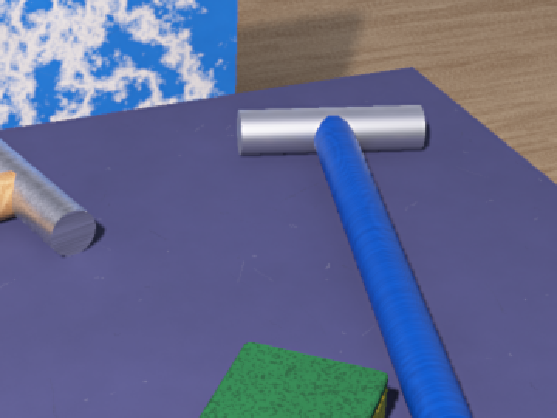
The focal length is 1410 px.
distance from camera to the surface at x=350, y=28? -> 280.1 cm.
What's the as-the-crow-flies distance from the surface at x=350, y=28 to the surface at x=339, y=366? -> 223.7 cm.
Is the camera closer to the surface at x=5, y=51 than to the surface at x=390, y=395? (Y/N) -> N.
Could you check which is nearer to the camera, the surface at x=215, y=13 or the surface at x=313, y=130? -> The surface at x=313, y=130.
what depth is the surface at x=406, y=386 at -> 62.2 cm.
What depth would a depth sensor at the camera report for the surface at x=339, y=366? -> 60.8 cm.
